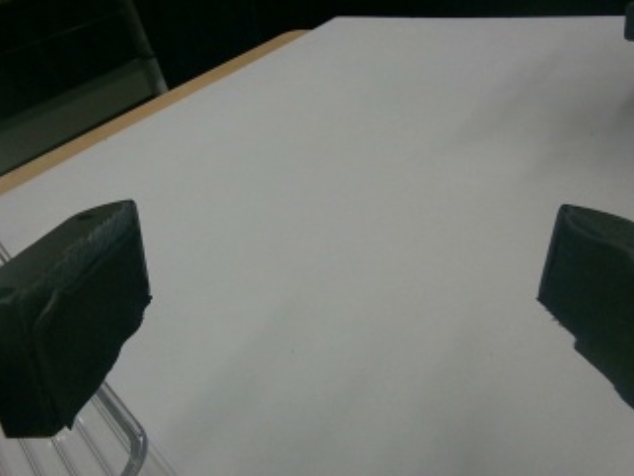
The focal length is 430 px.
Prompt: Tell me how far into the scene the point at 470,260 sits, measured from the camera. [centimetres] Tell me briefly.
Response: Around 22 cm.

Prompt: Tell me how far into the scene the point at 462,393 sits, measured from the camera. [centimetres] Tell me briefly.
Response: Around 17 cm.

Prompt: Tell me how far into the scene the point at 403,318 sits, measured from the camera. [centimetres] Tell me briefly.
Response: Around 20 cm.

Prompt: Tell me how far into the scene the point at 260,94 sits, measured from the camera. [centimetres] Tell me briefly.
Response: Around 45 cm.

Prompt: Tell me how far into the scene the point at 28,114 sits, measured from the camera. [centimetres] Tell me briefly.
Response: Around 149 cm.

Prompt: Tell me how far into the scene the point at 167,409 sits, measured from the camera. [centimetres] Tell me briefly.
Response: Around 18 cm.

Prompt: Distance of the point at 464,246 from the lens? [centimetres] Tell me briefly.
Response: Maybe 23 cm.

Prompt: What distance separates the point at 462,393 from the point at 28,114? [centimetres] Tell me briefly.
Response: Around 178 cm, point to point.

